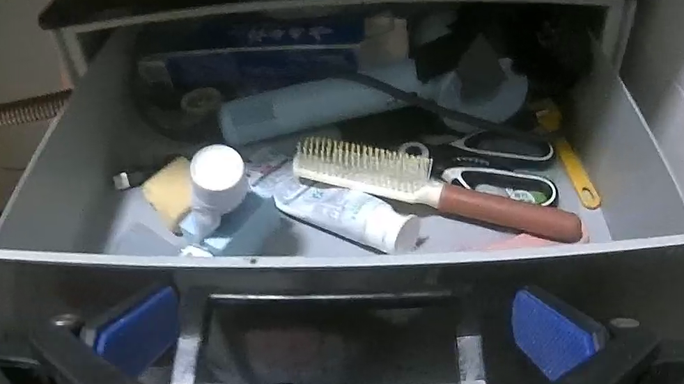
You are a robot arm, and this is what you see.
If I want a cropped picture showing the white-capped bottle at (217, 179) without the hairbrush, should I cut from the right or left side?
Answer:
right
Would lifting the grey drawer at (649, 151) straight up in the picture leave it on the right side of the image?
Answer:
yes
